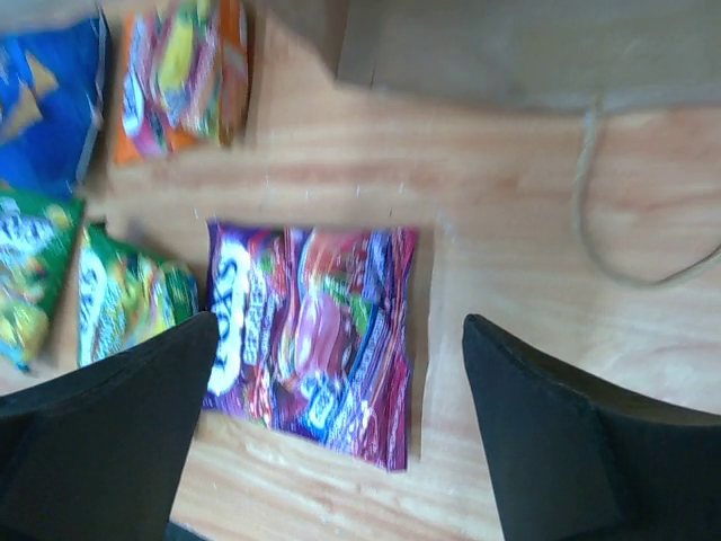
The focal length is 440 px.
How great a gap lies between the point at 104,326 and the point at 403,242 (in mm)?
251

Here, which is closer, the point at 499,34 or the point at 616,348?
the point at 616,348

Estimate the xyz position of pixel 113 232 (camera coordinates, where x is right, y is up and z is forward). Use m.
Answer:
(-0.220, 0.031, 0.391)

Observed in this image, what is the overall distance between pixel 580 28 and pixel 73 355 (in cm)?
46.6

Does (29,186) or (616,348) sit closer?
(616,348)

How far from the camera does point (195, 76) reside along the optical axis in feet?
1.01

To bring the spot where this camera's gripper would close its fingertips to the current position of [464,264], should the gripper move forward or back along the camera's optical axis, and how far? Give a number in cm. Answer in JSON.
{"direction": "forward", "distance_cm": 9.6}

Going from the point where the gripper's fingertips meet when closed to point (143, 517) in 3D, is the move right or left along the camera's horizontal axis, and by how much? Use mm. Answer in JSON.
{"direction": "left", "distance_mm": 42}

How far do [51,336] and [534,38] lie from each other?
47.4cm

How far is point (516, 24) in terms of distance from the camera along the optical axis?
0.24 m

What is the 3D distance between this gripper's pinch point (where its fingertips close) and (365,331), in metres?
0.10

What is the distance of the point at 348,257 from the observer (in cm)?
25.4

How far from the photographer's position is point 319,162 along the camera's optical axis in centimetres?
29.6

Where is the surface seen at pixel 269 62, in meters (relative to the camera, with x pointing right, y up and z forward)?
(-0.065, 0.152, 0.323)

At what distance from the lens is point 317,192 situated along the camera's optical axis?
0.29 metres

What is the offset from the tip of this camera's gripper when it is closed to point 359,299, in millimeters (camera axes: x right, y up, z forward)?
(8, 2, 99)

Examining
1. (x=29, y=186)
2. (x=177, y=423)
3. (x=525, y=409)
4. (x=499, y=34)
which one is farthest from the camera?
(x=29, y=186)

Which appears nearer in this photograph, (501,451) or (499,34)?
(501,451)

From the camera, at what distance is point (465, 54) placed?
0.821ft

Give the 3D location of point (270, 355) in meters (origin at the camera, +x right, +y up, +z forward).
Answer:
(-0.054, -0.055, 0.274)

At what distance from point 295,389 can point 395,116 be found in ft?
0.58

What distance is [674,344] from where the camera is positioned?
0.20 meters

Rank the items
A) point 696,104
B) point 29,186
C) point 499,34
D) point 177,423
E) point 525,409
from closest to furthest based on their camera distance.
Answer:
point 525,409
point 177,423
point 696,104
point 499,34
point 29,186

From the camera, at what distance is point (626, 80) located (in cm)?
21.4

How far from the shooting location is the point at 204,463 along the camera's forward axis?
12.61 inches

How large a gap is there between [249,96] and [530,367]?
0.30m

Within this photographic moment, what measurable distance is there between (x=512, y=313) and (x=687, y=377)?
8.0 centimetres
